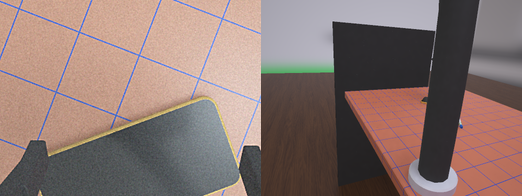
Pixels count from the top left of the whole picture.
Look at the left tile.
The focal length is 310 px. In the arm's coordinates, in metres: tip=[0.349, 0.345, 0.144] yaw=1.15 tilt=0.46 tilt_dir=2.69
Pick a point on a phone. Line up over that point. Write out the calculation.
Phone: pixel (139, 168)
Spot straight below the gripper: (143, 112)
Error right in the image: about -0.001 m
Error up in the image: about -0.043 m
Image right, in the arm's axes = (cos(yaw), sin(yaw)) = (cos(1.15), sin(1.15)) = (0.408, 0.913)
Image up, in the arm's axes = (-sin(yaw), cos(yaw)) = (-0.913, 0.408)
Move = error right * image right + error up * image up = -0.001 * (0.408, 0.913) + (-0.043) * (-0.913, 0.408) = (0.039, -0.018) m
Goal = tip + move = (0.349, 0.345) + (0.039, -0.018) = (0.388, 0.327) m
Distance to move = sqrt(0.039^2 + (-0.018)^2) = 0.043 m
Lined up to begin with (within 0.02 m)? 0.043 >= 0.02, so no
